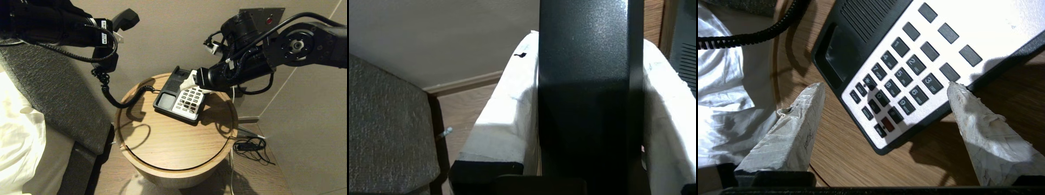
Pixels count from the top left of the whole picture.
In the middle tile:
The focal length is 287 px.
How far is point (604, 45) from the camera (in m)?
0.086
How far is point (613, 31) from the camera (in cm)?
8.5
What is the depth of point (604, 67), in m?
0.085
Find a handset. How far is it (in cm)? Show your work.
Location: (591, 6)
Endpoints: (539, 40), (642, 49)
Span in pixels = √((642 - 539)² + (49 - 40)²) = 103 px
Real span ≈ 3.2 cm
Depth = focal length · real span / span in pixels = 287 · 3.2 / 103 = 8.9 cm
